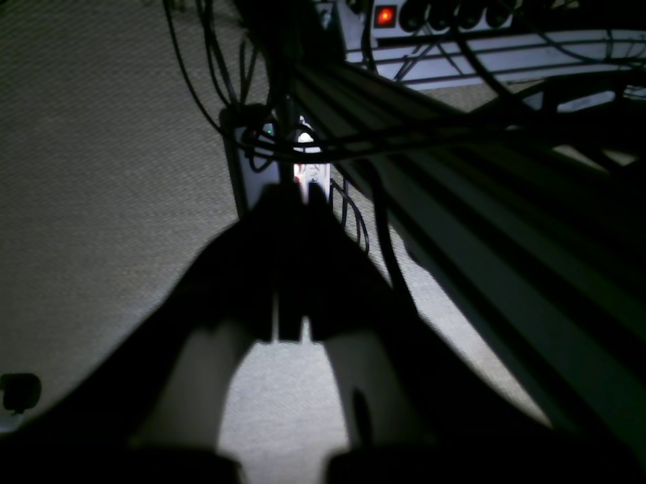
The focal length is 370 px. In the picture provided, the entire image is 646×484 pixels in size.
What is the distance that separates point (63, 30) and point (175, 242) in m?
0.353

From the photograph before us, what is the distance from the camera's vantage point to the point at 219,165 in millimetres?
601

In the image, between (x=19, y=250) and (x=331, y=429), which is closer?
(x=19, y=250)

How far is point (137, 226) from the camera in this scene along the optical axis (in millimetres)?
622

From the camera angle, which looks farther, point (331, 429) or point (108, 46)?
point (331, 429)

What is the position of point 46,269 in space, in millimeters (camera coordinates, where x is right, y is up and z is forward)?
(-507, -51, 626)

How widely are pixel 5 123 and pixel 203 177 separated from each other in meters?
0.294

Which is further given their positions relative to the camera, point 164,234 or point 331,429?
point 331,429

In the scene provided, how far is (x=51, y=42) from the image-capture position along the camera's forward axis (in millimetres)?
467

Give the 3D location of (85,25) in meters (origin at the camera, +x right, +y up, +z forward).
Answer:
(-0.319, 0.292, 0.466)

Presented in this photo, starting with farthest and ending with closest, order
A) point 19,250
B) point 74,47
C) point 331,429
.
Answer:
point 331,429
point 19,250
point 74,47

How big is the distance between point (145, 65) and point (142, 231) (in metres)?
0.274

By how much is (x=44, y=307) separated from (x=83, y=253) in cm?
15.9

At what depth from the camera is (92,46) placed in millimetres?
479

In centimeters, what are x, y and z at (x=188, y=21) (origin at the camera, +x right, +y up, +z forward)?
(-18.5, 30.4, 49.0)

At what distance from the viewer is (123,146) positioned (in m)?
0.552

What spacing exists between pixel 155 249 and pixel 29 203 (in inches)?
8.33

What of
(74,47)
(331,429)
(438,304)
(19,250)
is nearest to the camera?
(74,47)

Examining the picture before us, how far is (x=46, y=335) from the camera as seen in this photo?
70.2 cm

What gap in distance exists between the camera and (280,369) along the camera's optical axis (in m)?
0.851

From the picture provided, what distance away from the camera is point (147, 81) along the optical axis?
515mm

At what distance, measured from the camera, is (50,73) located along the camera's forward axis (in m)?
0.484

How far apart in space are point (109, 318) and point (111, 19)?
542 mm
